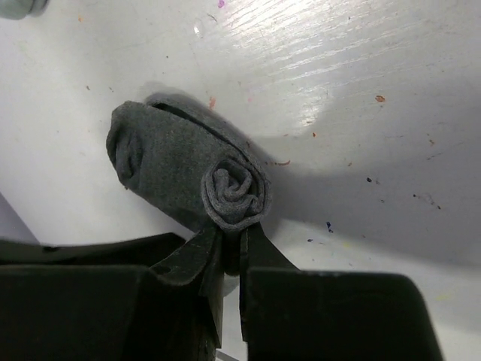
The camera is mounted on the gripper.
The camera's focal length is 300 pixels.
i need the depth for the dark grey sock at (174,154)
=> 14.8 cm
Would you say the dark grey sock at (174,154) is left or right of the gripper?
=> left
